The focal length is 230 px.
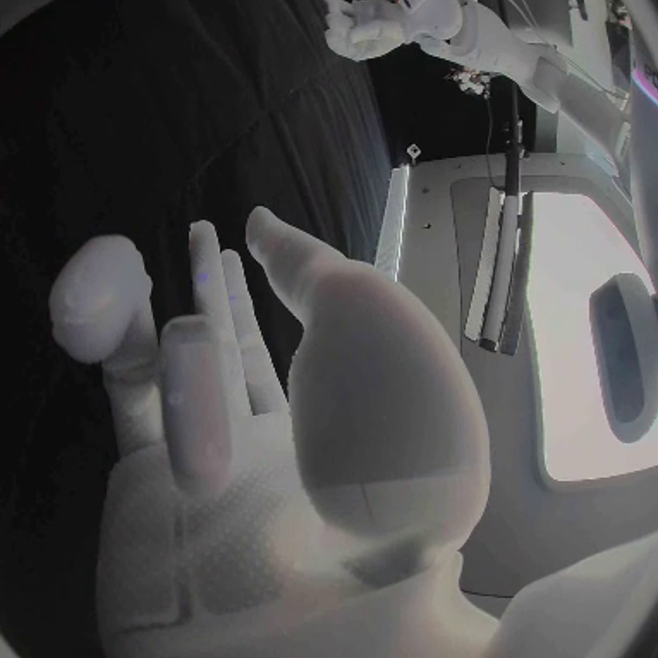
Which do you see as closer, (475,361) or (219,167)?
(219,167)

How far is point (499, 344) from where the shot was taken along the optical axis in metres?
0.474

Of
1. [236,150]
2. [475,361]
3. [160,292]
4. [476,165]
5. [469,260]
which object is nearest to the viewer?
[160,292]

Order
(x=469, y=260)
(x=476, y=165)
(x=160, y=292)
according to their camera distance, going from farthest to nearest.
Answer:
(x=476, y=165)
(x=469, y=260)
(x=160, y=292)

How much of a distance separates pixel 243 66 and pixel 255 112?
0.168 meters

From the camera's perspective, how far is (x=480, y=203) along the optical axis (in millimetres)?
1869

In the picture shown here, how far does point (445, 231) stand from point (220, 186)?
76.62 inches

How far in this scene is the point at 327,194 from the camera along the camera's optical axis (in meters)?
1.250

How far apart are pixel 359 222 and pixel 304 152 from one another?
0.780m

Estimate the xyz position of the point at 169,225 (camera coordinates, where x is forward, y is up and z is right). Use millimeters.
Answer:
(498, 220, -428)

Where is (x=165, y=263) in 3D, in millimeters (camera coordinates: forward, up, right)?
(504, 135, -433)

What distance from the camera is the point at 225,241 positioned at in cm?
67.7

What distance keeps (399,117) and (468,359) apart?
7.775 feet

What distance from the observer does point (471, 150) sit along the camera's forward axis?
220.5 cm

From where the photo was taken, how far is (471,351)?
4.409 ft

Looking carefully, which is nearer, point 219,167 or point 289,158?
point 219,167

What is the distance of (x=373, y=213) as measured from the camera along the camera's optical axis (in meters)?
2.026

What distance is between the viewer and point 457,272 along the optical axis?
5.454ft

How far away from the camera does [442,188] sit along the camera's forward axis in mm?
2211

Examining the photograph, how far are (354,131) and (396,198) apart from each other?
1.026 m

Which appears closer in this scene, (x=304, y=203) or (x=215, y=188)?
(x=215, y=188)

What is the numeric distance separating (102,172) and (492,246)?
3.226 ft

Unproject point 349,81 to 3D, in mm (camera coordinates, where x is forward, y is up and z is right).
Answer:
(1494, 1647, 230)
